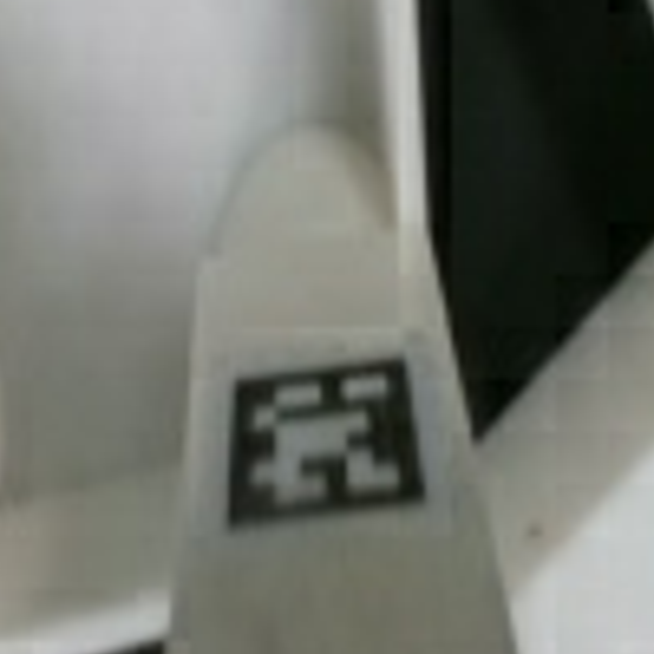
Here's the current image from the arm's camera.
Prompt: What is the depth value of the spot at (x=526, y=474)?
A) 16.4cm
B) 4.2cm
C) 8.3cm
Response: A

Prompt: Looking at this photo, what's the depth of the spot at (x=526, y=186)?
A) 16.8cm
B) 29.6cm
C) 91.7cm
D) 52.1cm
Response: A

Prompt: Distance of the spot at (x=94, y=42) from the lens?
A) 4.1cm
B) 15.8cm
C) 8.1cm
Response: B

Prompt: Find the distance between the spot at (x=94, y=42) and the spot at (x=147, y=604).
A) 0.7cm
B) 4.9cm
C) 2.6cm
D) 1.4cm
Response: B

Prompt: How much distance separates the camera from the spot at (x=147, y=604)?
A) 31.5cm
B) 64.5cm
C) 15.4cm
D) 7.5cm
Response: C

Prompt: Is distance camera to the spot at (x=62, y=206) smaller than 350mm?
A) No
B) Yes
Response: B

